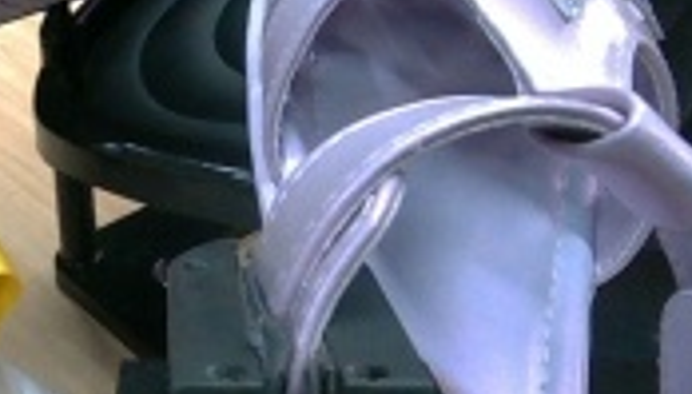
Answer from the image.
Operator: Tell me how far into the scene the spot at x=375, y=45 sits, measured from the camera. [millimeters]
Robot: Roughly 129 millimeters from the viewpoint.
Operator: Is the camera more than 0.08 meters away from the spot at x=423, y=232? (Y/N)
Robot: Y
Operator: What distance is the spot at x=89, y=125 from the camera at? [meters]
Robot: I'd estimate 0.286 meters.
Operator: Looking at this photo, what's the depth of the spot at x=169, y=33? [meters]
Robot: Its depth is about 0.327 meters.
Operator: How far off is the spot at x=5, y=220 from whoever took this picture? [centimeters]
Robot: It's roughly 40.8 centimeters from the lens.
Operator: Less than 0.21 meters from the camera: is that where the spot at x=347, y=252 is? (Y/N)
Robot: Y
